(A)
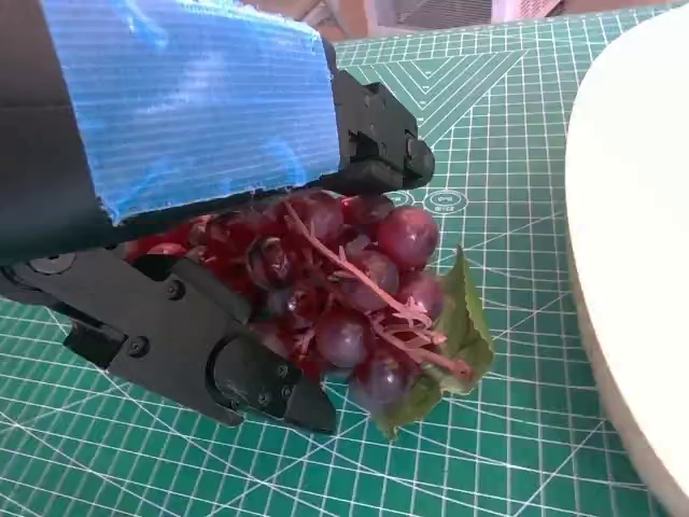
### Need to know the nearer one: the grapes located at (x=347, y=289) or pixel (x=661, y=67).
The grapes located at (x=347, y=289)

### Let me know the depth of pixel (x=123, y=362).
7.3 centimeters

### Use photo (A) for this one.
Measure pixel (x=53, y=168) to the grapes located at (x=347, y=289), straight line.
7.9 centimeters

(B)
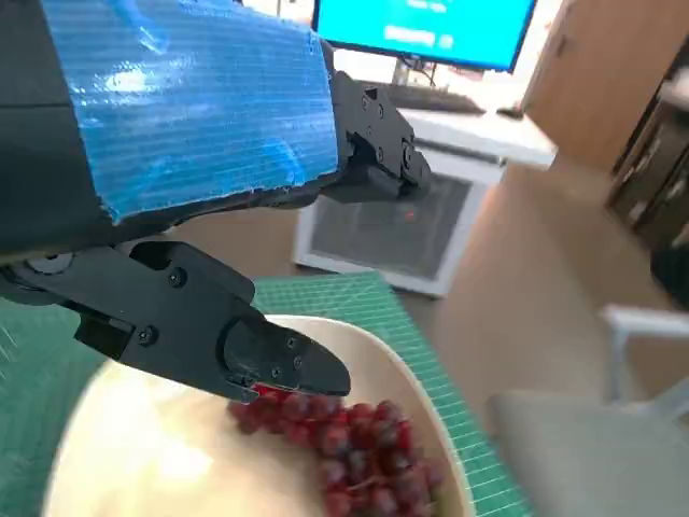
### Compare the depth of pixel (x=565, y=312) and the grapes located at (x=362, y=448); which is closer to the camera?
The grapes located at (x=362, y=448)

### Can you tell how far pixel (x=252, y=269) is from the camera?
175.7 centimeters

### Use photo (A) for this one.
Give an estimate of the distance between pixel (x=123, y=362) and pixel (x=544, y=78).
26.6 centimeters

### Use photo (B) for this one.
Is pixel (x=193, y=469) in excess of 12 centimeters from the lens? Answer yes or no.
Yes

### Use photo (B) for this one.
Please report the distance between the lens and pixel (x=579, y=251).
247.5 centimeters

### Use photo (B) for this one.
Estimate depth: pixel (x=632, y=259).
251.0 centimeters

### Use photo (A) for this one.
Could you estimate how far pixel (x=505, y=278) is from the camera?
17.2 centimeters

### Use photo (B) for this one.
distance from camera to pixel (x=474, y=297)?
190.4 centimeters

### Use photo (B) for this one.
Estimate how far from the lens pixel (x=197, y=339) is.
9.5 centimeters

